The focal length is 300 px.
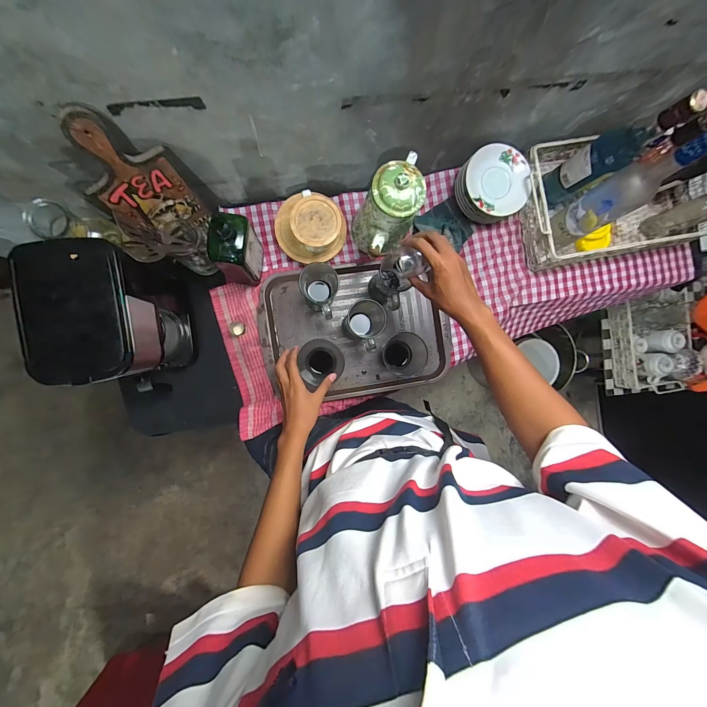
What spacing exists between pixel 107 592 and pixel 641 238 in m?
2.30

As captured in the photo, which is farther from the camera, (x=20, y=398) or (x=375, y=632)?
(x=20, y=398)

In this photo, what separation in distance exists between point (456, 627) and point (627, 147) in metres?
0.76

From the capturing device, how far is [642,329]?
1.08 metres

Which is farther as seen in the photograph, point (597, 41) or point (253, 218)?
point (253, 218)

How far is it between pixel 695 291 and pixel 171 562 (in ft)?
7.97

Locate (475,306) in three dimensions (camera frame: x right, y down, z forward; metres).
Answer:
(0.180, -0.069, 0.440)

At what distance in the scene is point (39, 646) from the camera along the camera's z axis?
1242 millimetres

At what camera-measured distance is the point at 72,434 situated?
4.317 feet

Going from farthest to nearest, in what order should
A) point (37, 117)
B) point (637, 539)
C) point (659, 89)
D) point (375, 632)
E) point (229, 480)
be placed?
point (229, 480)
point (659, 89)
point (37, 117)
point (637, 539)
point (375, 632)

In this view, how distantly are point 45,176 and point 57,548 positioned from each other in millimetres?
1542

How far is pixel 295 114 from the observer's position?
18.97 inches

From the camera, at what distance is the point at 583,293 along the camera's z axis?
74.4 cm

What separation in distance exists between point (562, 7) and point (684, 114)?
24.7 cm

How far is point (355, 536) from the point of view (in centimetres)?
25.9

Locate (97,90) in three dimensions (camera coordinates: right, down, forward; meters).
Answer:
(-0.330, -0.339, 0.386)

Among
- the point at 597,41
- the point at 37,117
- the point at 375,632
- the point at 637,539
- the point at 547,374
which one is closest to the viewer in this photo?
the point at 375,632

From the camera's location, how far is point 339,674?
0.546 ft

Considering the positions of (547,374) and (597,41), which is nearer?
(597,41)

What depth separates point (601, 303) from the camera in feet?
2.60

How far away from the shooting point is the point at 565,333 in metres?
1.28

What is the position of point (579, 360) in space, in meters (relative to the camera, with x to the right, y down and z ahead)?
(0.937, 0.027, 1.241)

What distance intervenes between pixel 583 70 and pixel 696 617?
736mm
